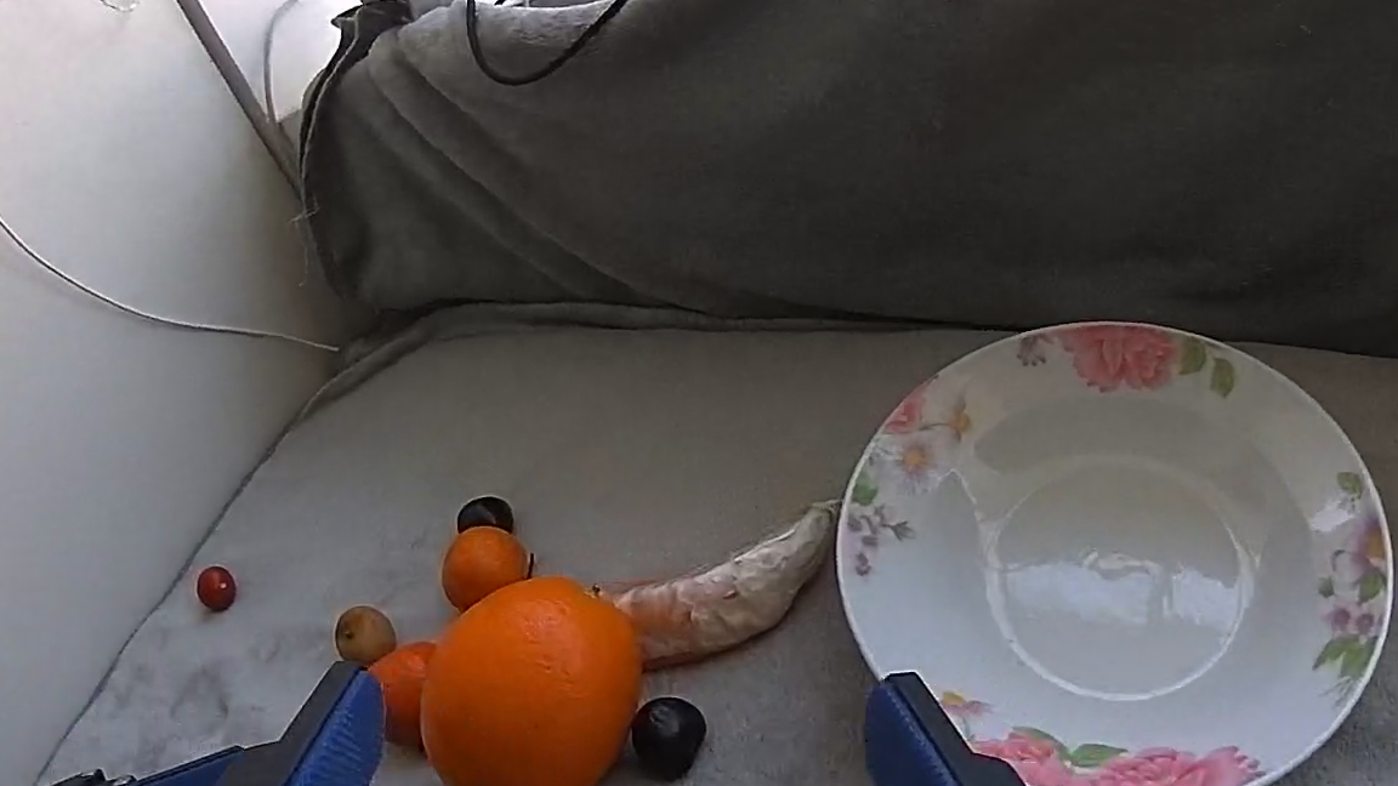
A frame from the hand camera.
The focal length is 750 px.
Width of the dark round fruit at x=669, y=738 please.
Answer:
~2.2 centimeters
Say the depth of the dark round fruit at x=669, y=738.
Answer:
~21.2 centimeters
